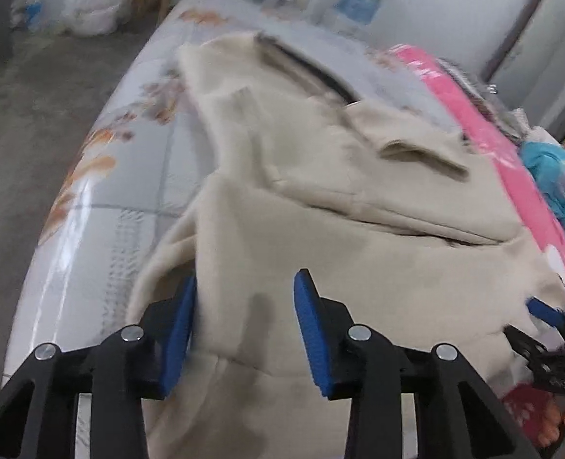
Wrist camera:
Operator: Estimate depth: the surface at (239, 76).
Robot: 9.0 in.
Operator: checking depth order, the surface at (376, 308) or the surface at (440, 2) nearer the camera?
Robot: The surface at (376, 308).
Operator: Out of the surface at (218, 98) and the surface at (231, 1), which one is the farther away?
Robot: The surface at (231, 1).
